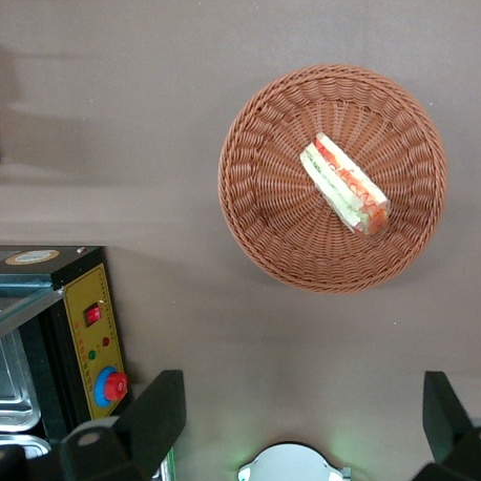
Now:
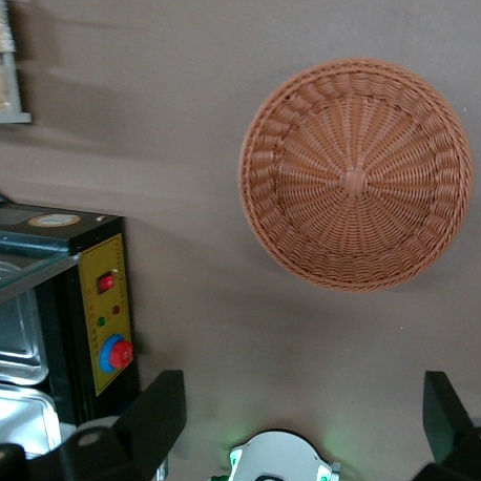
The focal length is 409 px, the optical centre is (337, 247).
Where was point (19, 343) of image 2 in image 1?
[6, 389]
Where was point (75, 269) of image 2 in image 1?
[60, 303]
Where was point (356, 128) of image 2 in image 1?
[329, 133]
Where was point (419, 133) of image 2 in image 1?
[390, 131]
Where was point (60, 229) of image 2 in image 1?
[40, 265]
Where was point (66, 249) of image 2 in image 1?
[49, 284]
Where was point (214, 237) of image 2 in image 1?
[199, 256]
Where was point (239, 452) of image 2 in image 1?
[248, 470]
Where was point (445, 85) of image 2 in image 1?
[410, 83]
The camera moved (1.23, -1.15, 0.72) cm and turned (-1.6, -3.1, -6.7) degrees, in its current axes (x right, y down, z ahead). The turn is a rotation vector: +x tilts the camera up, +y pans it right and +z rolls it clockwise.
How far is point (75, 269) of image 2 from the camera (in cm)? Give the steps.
In image 1: (60, 303)
Lens distortion: small
Corrected for the turn = (60, 303) rotated by (1.6, 3.1, 6.7) degrees = (88, 260)
Shift in x = 88 - 75 = 13 px
Pixels from centre = 88 - 337 = -249 px
Depth = (focal length × move right - pixels from centre × move ahead) / shift = (409 × 1.23 - (-249) × 0.72) / 13 = (503.07 - (-179.28)) / 13 = 682.35 / 13 = 52.5 cm
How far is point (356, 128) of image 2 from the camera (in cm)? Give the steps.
In image 1: (329, 133)
Lens distortion: small
Corrected for the turn = (329, 133) rotated by (1.6, 3.1, 6.7) degrees = (365, 122)
Shift in x = 365 - 356 = 9 px, too small to triangulate
Estimated depth ≈ 53.2 cm
